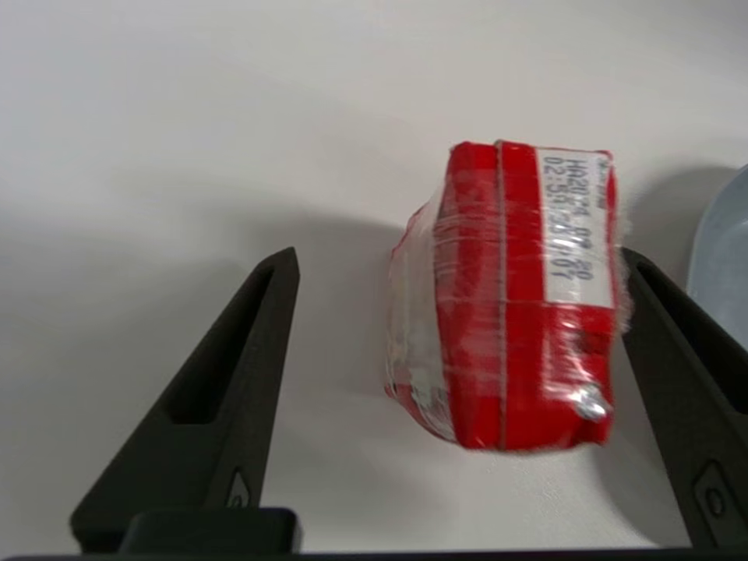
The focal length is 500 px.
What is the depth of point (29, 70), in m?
0.17
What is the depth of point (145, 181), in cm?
16.5
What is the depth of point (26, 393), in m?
0.15
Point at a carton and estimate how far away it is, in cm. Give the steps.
Pixel: (504, 296)
Endpoints: (500, 451), (517, 143)
Span in the image = sqrt((517 - 500)^2 + (451 - 143)^2) = 308 px
Real span: about 5.5 cm
Depth = focal length * real span / span in the image = 500 * 5.5 / 308 = 8.9 cm
